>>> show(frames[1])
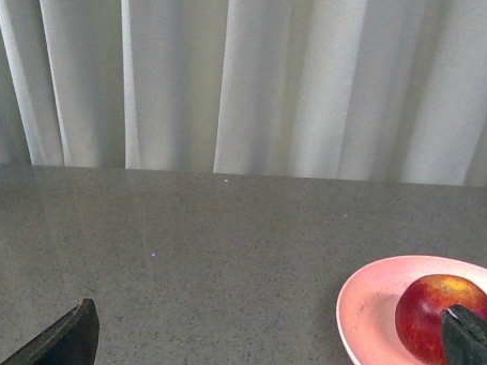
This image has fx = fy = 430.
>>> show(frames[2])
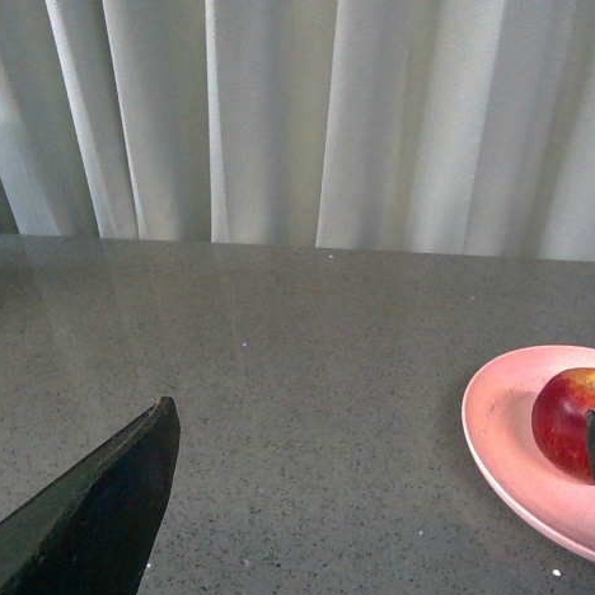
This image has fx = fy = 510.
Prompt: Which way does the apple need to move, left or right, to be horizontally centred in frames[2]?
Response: Left

